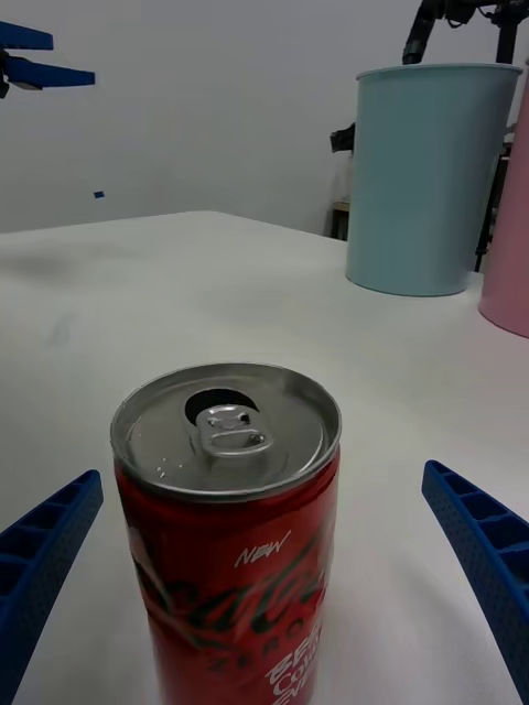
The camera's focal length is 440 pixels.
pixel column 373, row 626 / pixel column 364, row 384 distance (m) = 0.177
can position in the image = column 227, row 529
